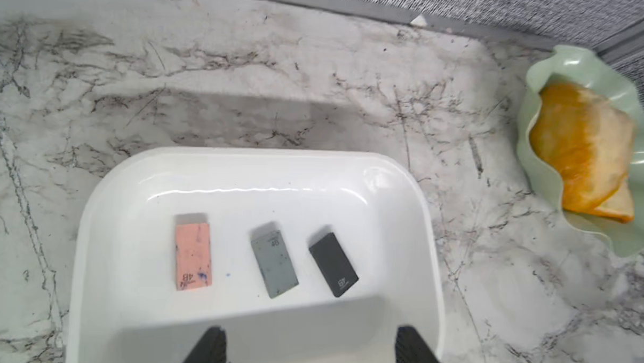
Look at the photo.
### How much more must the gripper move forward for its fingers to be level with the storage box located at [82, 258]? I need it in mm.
81 mm

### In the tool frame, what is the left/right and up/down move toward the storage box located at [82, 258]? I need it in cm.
11.8 cm left and 5.0 cm down

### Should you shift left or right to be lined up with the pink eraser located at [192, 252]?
left

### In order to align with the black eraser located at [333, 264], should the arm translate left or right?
right

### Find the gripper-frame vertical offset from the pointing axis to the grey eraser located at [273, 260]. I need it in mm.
117 mm down

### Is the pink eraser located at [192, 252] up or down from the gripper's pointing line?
down

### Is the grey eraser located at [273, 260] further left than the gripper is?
yes

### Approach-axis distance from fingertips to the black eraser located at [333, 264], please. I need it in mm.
159 mm

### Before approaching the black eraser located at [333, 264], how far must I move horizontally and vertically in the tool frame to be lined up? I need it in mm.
23 mm right and 132 mm down

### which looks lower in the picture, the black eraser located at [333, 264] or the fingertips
the fingertips

